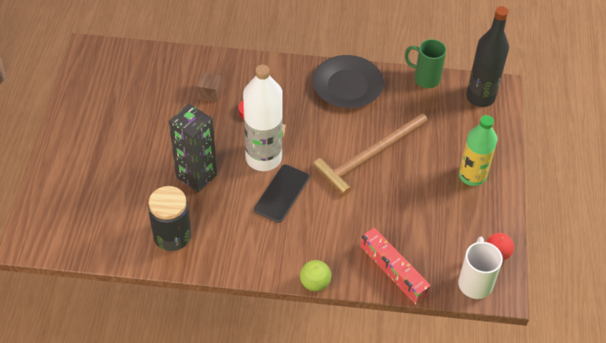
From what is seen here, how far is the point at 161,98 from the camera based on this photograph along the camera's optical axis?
2559 mm

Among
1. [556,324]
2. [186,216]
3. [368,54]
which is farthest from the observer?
[368,54]

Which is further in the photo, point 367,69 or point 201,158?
point 367,69

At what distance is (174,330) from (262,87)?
1152 mm

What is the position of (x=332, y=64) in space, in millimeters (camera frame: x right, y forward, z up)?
(77, 2624, 278)

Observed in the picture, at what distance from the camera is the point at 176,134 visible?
7.414 ft

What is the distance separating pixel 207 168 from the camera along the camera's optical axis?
7.736 ft

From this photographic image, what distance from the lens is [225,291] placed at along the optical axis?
2.249m

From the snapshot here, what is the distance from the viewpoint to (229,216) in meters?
2.347

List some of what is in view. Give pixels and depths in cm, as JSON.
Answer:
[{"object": "box", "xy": [193, 147], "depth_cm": 224.7}, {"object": "hammer", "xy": [364, 156], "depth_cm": 243.3}]

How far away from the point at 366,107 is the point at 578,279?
112.2 centimetres

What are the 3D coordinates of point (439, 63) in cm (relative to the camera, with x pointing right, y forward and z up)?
(34.3, 253.1, 27.1)

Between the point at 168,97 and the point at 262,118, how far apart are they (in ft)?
1.280

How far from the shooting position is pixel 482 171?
2.372 meters

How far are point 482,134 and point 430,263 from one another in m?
0.314

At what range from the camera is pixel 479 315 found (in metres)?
2.212

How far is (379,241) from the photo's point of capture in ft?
7.417

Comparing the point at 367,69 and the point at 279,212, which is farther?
the point at 367,69
